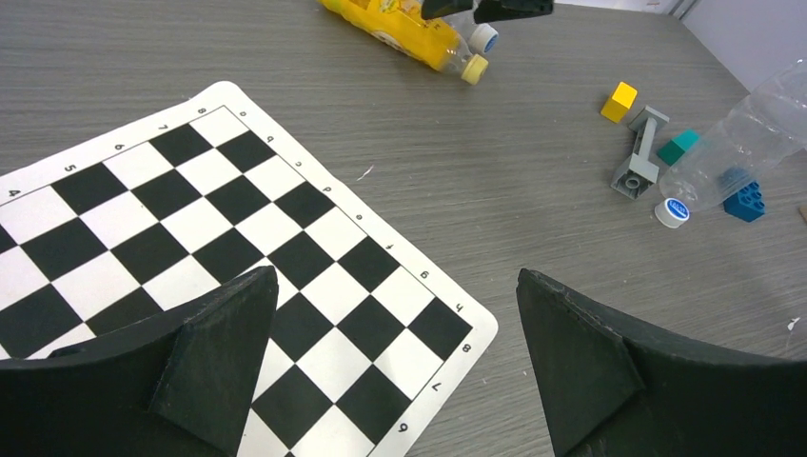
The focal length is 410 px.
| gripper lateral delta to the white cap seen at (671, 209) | right: 28.8 centimeters |
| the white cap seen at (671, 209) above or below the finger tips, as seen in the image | above |
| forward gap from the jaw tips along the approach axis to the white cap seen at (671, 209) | 21.1 centimeters |
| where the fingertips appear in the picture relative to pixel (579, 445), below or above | above |
